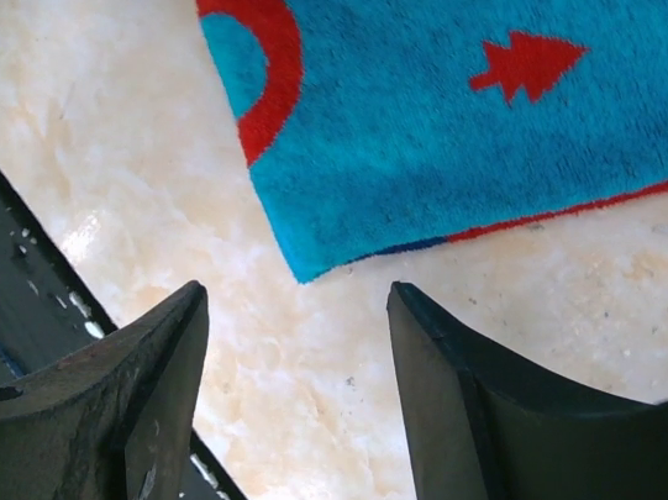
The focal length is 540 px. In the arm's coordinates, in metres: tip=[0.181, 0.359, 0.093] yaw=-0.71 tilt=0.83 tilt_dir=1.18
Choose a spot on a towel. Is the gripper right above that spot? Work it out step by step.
Towel: pixel (494, 73)
Going straight down, the gripper lands at: (355, 257)
Error right in the picture ~ 0.049 m
Error up in the picture ~ 0.069 m
Picture right, in the arm's axes = (cos(yaw), sin(yaw)) = (cos(-0.71), sin(-0.71)) = (0.758, -0.652)
Picture up, in the arm's axes = (-sin(yaw), cos(yaw)) = (0.652, 0.758)
Move = error right * picture right + error up * picture up = 0.049 * (0.758, -0.652) + 0.069 * (0.652, 0.758) = (0.082, 0.020) m
New position = tip + move = (0.181, 0.359) + (0.082, 0.020) = (0.263, 0.379) m
Distance to move = sqrt(0.082**2 + 0.020**2) = 0.084 m
Lined up (within 0.02 m)? 0.084 >= 0.02, so no
